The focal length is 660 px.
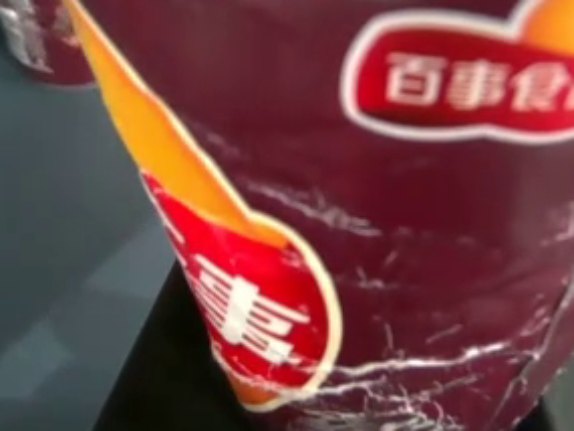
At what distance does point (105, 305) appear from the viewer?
276 mm

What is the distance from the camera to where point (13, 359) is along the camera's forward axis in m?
0.259

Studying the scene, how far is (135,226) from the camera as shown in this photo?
301 mm

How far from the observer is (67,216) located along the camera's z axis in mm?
300

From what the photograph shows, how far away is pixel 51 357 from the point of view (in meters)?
0.260

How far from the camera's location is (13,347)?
0.261 meters

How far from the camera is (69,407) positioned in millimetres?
249
